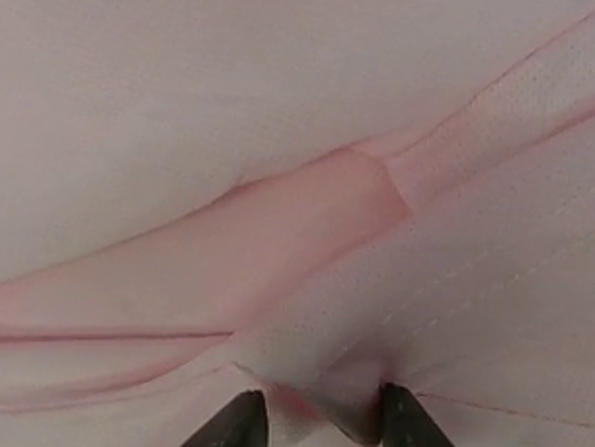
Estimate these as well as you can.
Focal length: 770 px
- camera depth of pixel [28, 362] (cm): 18.3
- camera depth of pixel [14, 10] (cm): 16.7
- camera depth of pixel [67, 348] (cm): 18.1
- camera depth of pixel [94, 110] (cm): 16.7
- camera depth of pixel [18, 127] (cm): 17.2
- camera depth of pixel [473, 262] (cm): 14.7
